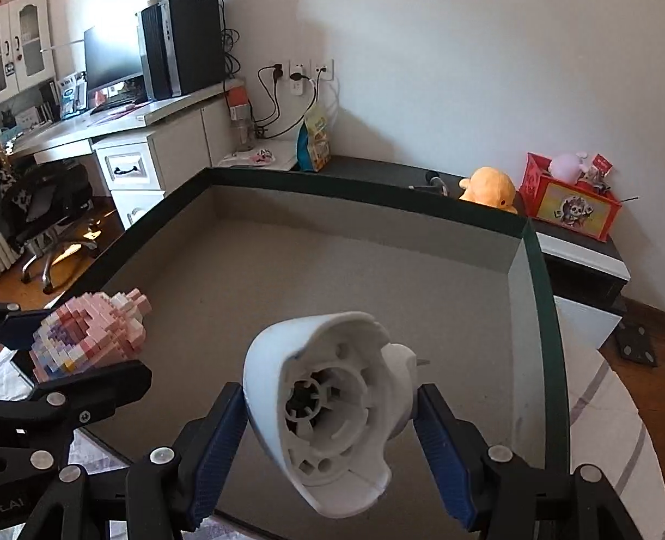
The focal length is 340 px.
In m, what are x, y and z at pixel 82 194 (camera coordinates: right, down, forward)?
(-1.255, -0.425, 1.327)

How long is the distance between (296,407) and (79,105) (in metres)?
2.19

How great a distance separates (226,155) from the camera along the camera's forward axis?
1.19 m

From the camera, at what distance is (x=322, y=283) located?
0.789 ft

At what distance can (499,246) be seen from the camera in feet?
0.78

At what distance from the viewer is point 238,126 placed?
1172 mm

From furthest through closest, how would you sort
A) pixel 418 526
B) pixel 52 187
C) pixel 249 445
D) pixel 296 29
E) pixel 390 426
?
pixel 52 187
pixel 296 29
pixel 249 445
pixel 418 526
pixel 390 426

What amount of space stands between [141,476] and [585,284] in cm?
117.4

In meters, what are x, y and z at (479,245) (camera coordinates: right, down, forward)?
(0.114, -0.021, 0.244)

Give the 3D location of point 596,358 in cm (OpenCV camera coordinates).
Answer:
(19.6, 5.9, 18.5)

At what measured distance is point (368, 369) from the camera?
101 mm

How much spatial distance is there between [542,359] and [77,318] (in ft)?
0.74

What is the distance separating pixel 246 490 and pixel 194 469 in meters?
0.09

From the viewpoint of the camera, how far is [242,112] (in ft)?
3.77

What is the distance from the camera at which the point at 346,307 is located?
0.22 metres

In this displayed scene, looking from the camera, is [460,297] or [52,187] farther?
[52,187]

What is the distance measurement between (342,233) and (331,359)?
0.630 ft

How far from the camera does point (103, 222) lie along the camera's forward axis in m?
1.78

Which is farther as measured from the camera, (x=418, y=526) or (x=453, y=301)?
(x=453, y=301)

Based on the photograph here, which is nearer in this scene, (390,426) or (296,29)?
(390,426)

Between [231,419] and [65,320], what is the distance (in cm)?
9.8

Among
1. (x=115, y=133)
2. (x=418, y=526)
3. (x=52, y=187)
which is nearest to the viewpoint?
(x=418, y=526)

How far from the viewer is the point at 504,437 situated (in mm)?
145
